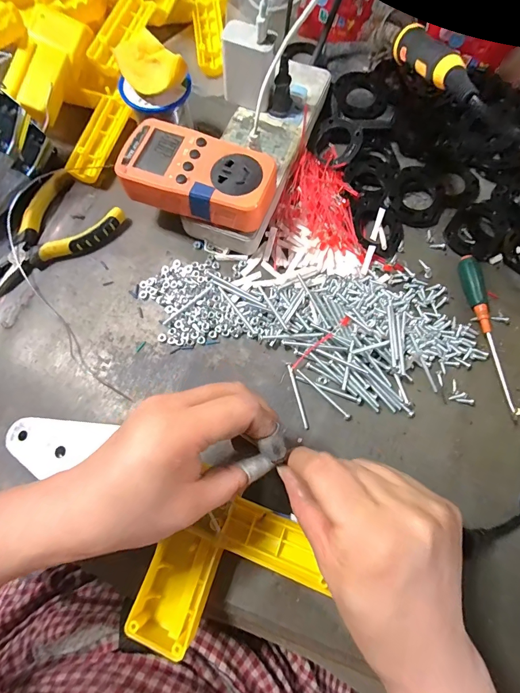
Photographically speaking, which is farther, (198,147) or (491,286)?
(491,286)

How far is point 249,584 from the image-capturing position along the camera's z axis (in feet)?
0.830

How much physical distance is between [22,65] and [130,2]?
14.1 cm

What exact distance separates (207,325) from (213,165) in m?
0.133

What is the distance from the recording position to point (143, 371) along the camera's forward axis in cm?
30.3

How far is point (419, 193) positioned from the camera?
36.3cm

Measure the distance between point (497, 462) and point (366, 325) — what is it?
5.95 inches

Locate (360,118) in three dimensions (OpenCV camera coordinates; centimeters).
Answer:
(10.8, -24.5, 37.5)

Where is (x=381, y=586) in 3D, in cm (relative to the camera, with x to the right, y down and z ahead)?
(5.1, 10.2, 14.8)

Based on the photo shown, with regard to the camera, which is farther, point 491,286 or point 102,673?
point 491,286

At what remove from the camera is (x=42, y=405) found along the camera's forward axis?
292 mm

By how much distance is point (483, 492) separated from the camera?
0.274m

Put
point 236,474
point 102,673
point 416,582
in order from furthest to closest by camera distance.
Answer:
point 102,673 → point 236,474 → point 416,582

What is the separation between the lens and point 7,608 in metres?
0.344

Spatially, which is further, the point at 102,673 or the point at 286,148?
the point at 286,148

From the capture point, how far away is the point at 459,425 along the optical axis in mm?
293

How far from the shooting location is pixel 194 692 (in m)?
0.247

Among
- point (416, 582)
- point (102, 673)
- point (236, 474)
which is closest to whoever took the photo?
point (416, 582)

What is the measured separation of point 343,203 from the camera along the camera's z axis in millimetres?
332

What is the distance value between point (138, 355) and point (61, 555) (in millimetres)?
169

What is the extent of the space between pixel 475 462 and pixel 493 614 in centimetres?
10.5

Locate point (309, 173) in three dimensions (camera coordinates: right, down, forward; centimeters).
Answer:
(4.8, -16.9, 34.3)

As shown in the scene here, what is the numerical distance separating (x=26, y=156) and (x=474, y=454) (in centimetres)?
48.2
